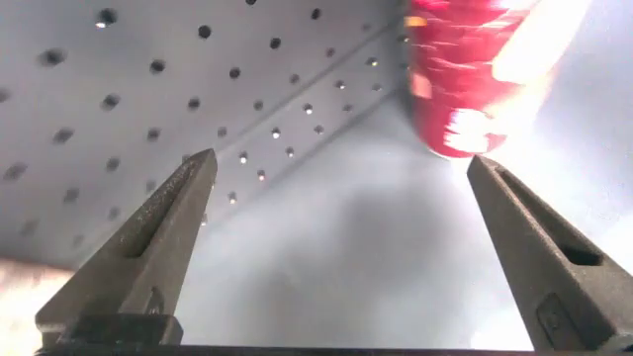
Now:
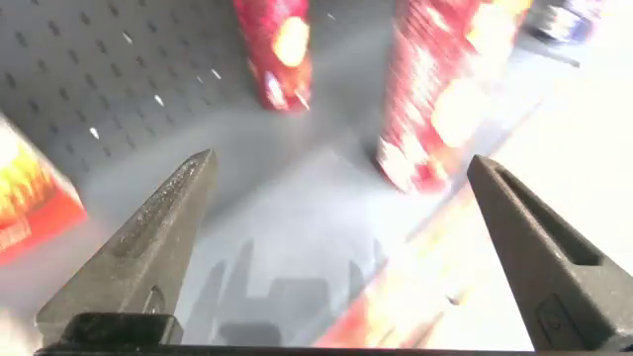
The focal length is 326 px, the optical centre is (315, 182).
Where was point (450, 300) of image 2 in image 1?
out of view
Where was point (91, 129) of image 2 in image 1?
hidden
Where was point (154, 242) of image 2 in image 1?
on the gripper
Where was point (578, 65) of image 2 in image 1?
out of view
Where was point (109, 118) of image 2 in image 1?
hidden
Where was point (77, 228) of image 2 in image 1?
out of view
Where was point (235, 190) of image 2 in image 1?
out of view
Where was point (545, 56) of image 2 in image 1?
out of view
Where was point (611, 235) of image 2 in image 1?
out of view
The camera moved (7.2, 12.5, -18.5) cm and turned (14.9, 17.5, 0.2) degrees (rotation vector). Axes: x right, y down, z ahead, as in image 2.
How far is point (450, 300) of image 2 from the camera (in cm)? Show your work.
Match in image 1: out of view, so can't triangulate
Depth by eye ≈ 24.8 cm
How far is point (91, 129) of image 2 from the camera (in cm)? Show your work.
Match in image 1: hidden, so can't triangulate
Depth by eye ≈ 32.8 cm
